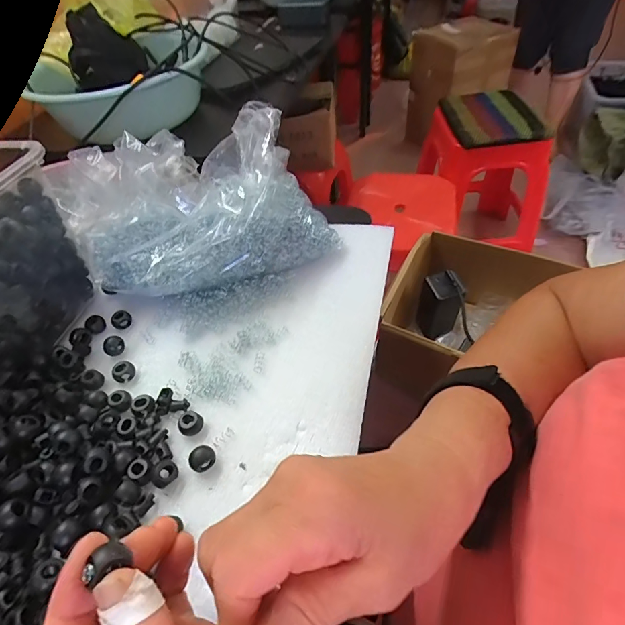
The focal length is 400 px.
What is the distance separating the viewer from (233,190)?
0.350 meters

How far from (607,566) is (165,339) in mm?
333

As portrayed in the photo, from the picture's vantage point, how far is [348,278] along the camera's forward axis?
0.401 meters

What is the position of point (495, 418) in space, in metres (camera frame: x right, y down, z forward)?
(0.106, 0.061, 0.233)

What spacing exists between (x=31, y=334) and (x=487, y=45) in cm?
192.1

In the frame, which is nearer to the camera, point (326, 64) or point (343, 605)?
point (343, 605)

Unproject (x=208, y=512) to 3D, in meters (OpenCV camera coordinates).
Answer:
(-0.068, 0.132, 0.265)

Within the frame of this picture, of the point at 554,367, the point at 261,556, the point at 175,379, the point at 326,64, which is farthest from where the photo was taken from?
the point at 326,64

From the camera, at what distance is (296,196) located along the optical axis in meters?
0.396

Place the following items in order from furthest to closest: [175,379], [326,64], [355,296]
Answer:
1. [326,64]
2. [355,296]
3. [175,379]

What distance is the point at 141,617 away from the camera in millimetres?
145

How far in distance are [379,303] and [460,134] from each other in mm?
913

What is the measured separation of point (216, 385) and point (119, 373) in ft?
0.272

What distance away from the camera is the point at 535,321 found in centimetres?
30.6

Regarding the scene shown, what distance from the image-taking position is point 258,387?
0.323 metres

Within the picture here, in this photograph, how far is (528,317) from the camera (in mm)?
315

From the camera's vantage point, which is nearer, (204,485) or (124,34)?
(204,485)

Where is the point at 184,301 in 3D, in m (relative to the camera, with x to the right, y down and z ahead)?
(-0.122, -0.011, 0.384)

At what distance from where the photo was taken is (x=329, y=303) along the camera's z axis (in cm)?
38.2

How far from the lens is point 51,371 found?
1.088 feet

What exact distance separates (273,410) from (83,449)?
0.134 meters

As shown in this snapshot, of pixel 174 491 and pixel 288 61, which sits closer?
pixel 174 491

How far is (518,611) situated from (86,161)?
1.410ft
